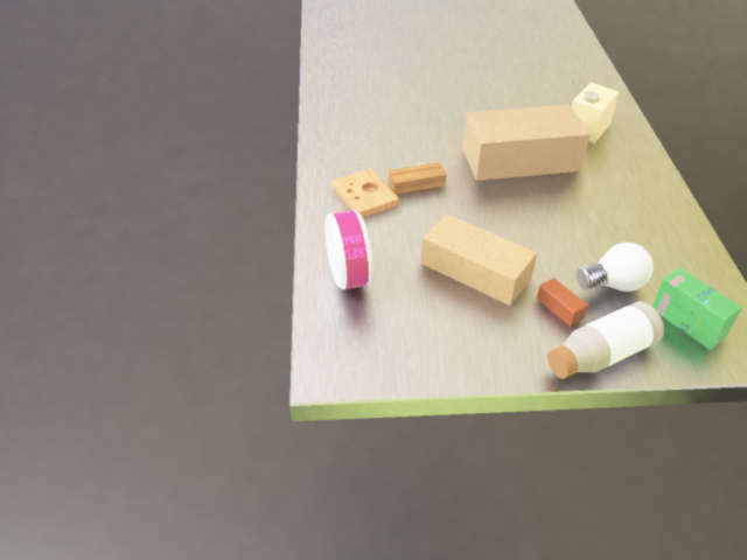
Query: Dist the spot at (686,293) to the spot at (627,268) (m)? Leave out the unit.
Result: 0.065
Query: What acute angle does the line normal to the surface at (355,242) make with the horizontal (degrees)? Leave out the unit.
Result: 52
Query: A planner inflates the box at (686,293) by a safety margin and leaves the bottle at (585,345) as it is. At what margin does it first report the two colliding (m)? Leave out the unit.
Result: 0.039
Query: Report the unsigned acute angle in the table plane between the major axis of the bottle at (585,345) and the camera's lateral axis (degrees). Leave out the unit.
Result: 29
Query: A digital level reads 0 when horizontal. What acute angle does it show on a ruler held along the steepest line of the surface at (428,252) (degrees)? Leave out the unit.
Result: 90
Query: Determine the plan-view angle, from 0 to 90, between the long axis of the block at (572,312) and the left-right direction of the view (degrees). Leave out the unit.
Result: 55
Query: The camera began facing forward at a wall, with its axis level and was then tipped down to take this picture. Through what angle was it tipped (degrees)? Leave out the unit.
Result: 45
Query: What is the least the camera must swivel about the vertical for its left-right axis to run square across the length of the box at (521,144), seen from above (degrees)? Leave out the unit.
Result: 81
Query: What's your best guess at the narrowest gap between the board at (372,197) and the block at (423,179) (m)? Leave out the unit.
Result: 0.006
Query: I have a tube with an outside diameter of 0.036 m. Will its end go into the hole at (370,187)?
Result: no
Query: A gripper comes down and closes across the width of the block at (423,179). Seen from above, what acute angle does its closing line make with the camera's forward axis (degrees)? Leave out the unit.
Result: 16
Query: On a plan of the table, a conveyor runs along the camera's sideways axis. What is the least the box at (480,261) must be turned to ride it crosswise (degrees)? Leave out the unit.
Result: 55
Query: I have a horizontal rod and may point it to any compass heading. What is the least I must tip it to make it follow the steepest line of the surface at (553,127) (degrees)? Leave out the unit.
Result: 0
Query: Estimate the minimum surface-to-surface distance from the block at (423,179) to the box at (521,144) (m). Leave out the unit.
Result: 0.043
